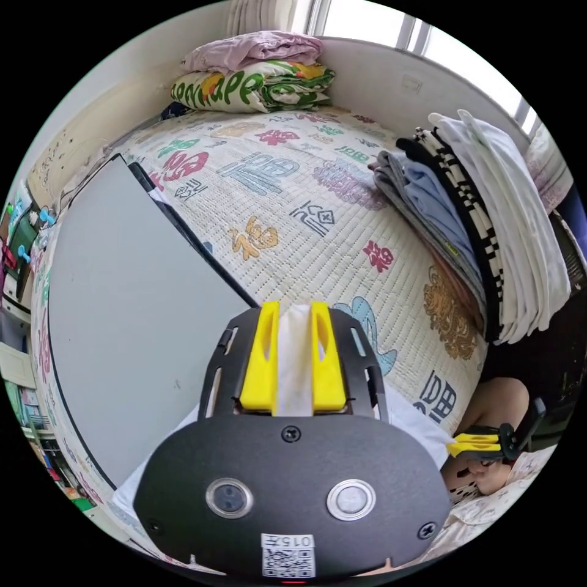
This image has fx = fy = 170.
From the camera's viewpoint, the closer of the surface at 195,252 and the surface at 231,159 is the surface at 195,252.
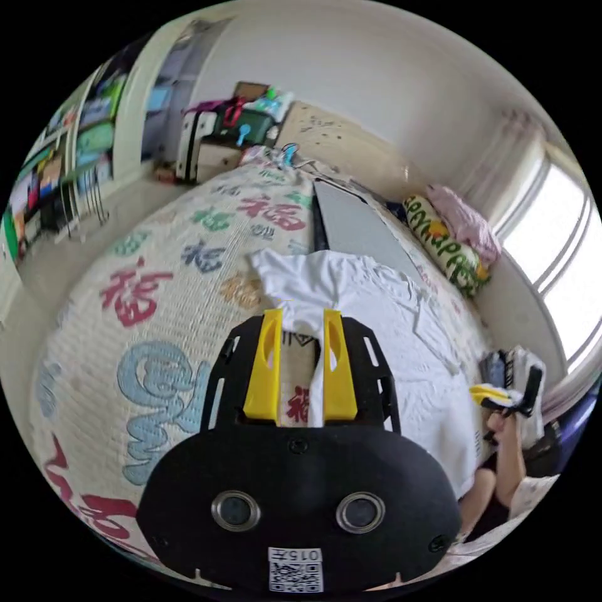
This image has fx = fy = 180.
From the camera's viewpoint, the closer of the surface at 332,249 and the surface at 239,246 is the surface at 239,246.
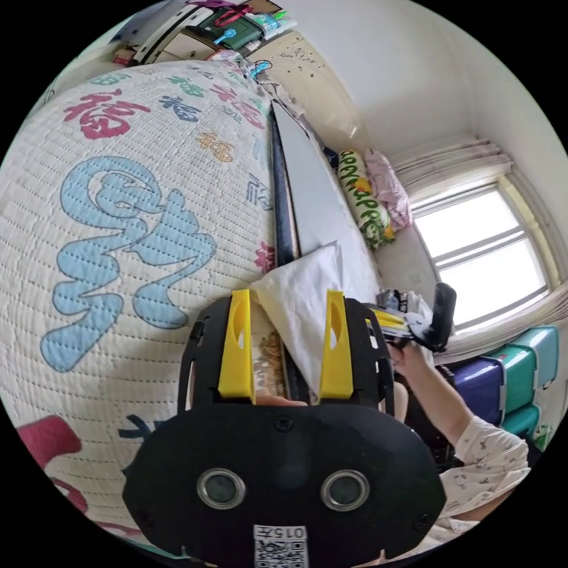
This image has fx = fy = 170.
From the camera's viewpoint, the closer of the surface at 429,266 and the surface at 219,168 is the surface at 219,168.
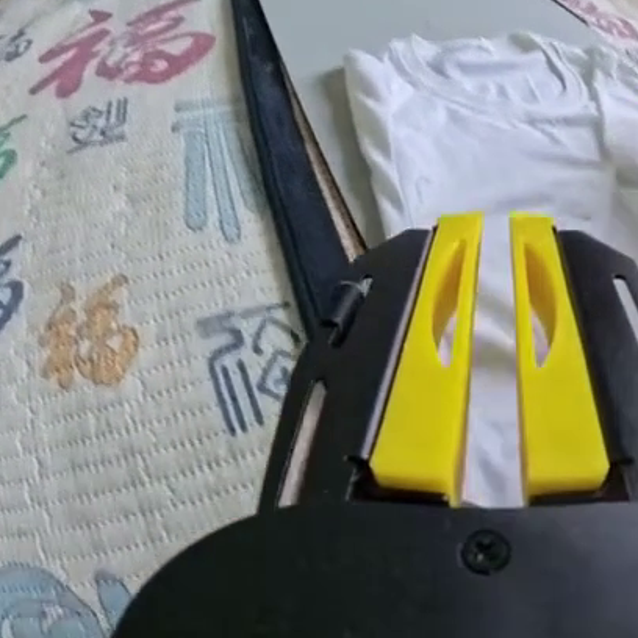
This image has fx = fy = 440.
From the camera's viewpoint, the closer of the surface at 218,430 and the surface at 530,143 is the surface at 218,430.
